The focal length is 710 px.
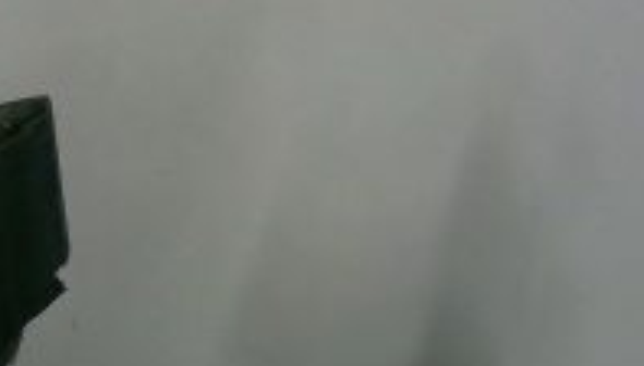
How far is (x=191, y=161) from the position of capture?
0.16 m

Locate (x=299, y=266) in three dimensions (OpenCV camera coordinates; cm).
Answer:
(-0.5, 1.7, 15.1)

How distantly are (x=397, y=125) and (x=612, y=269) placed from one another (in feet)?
0.19

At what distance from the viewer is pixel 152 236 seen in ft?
0.49

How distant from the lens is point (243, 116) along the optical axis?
16.1 centimetres

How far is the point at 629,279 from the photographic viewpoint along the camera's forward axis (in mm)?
158

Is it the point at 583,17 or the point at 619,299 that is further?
the point at 583,17

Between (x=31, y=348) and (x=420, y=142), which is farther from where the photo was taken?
(x=420, y=142)

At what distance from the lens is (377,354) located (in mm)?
147

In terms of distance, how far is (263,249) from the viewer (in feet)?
0.50

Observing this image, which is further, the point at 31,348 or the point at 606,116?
the point at 606,116

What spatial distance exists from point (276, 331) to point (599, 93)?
98mm

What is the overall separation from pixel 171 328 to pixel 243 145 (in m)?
0.04

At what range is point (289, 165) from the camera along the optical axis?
15.9 cm

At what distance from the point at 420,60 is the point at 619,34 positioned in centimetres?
5.6

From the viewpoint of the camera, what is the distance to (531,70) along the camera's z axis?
174mm

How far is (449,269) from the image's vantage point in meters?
0.15

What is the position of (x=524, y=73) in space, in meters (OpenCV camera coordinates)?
(0.051, -0.027, 0.173)

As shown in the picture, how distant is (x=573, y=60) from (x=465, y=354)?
3.12 inches

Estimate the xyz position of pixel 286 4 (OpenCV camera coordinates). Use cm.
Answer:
(-0.9, -4.4, 17.3)

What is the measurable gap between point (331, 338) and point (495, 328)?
0.04 meters
